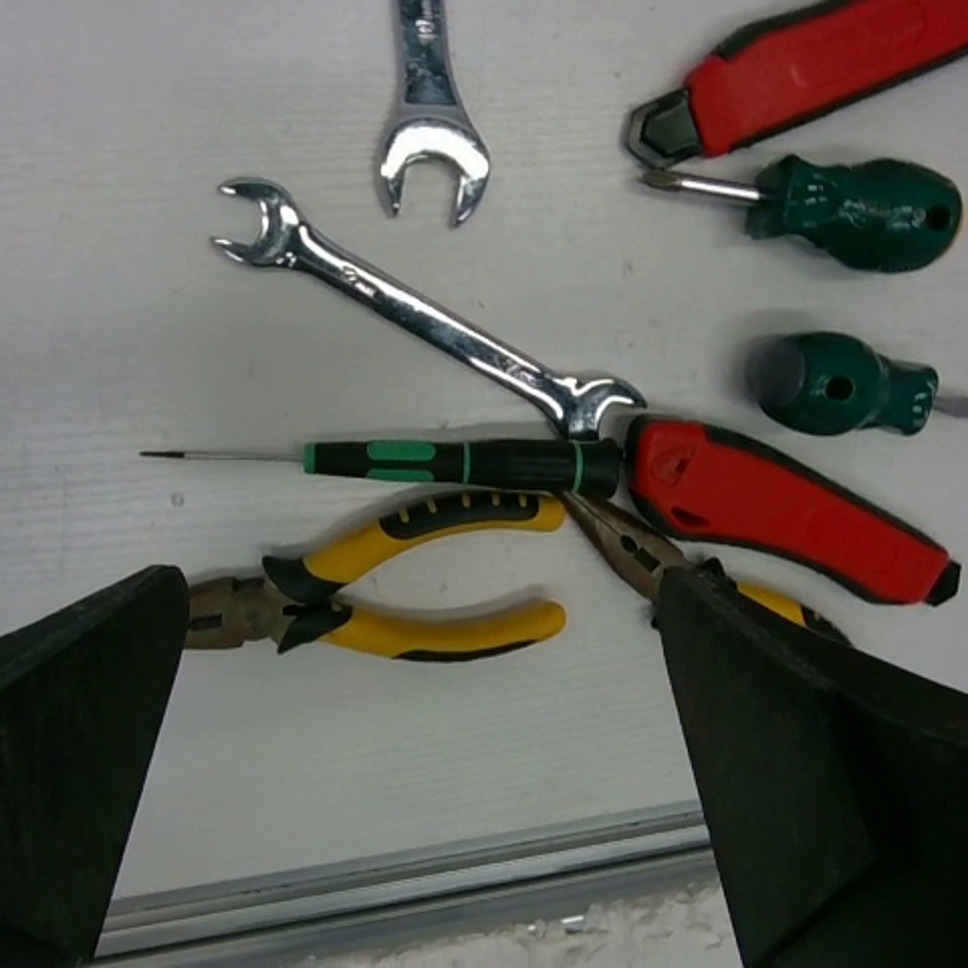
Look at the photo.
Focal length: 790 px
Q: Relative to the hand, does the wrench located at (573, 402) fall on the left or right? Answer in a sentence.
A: Measured against the claw, the wrench located at (573, 402) lies right.
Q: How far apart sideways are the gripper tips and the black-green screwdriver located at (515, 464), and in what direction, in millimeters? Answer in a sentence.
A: Measured left/right from the fingertips, the black-green screwdriver located at (515, 464) sits 26mm to the right.
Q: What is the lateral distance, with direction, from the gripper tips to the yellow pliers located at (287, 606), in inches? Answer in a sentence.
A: I need to move sideways to line up with the yellow pliers located at (287, 606), and the move is 1.8in to the left.
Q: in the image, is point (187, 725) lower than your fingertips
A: Yes.
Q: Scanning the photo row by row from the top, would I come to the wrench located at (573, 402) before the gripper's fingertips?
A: Yes.
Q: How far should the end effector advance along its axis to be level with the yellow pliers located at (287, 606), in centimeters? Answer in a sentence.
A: The forward offset of the yellow pliers located at (287, 606) from the gripper's fingertips along the gripper's pointing direction is 5.0cm.
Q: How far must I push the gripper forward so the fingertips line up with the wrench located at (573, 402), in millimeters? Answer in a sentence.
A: Depth-wise, along the approach, the wrench located at (573, 402) lies in front of the fingers by 101mm.
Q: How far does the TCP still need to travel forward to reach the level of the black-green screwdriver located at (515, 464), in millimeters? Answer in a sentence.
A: The approach depth from the fingertips to the black-green screwdriver located at (515, 464) is about 78mm.
